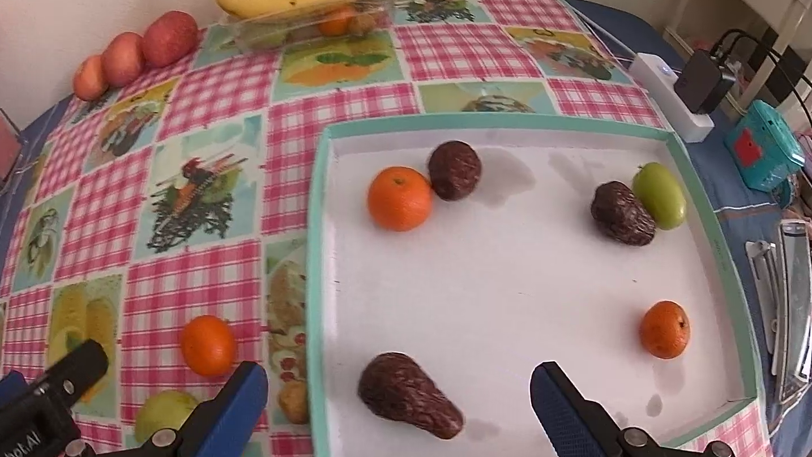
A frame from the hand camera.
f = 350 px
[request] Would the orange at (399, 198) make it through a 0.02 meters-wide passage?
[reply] no
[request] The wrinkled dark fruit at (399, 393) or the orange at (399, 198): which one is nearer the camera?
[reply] the wrinkled dark fruit
